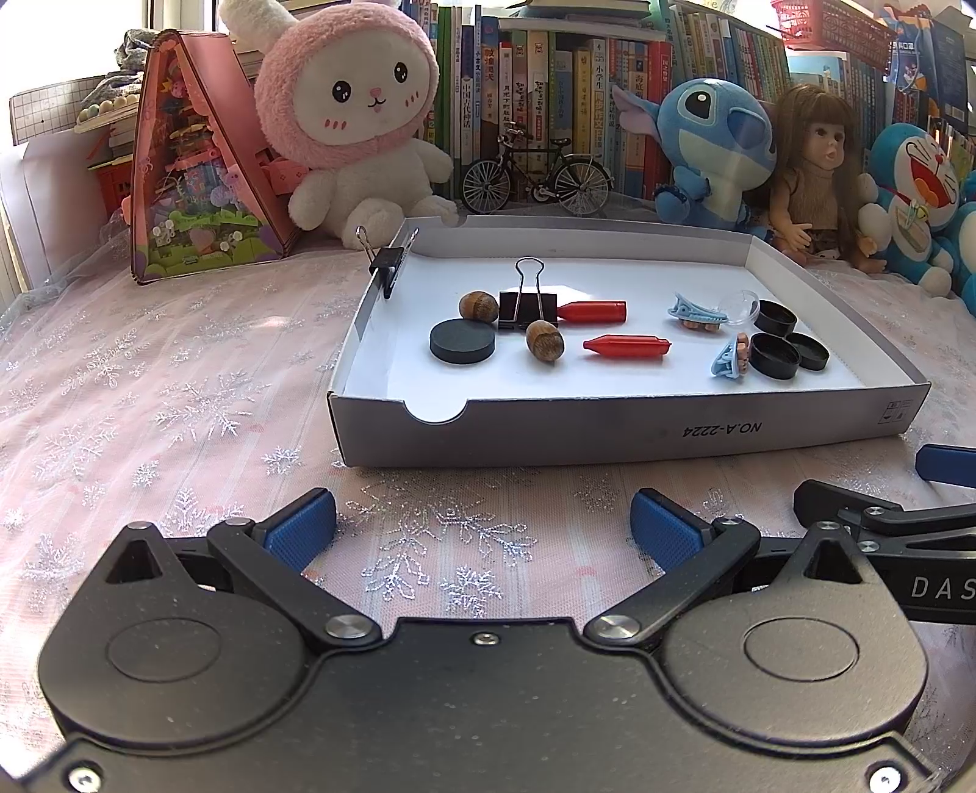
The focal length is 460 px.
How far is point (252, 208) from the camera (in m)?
0.346
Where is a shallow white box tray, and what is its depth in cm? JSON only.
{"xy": [835, 403], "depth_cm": 15.6}
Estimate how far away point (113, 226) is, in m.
0.417
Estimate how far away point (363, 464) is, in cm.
16.6
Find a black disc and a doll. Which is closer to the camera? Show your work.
Black disc: at (455, 340), depth: about 22.8 cm
Doll: at (815, 205), depth: about 40.4 cm
Depths: 22.8 < 40.4
Answer: black disc
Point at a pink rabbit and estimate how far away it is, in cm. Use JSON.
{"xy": [347, 81], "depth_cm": 28.4}
